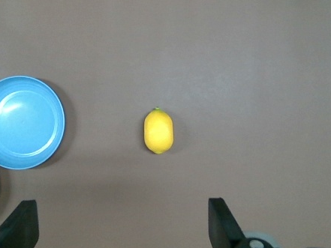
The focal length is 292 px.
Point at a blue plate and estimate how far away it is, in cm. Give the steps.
Location: (20, 122)
Opposite edges: (19, 76), (19, 169)
Apparent size = 169 - 76 = 93 px
Real size ≈ 19.6 cm
Depth = focal length * real size / apparent size = 292 * 19.6 / 93 = 61.5 cm
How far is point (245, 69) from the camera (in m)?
0.613
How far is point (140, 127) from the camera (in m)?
0.618
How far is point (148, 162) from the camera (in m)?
0.612
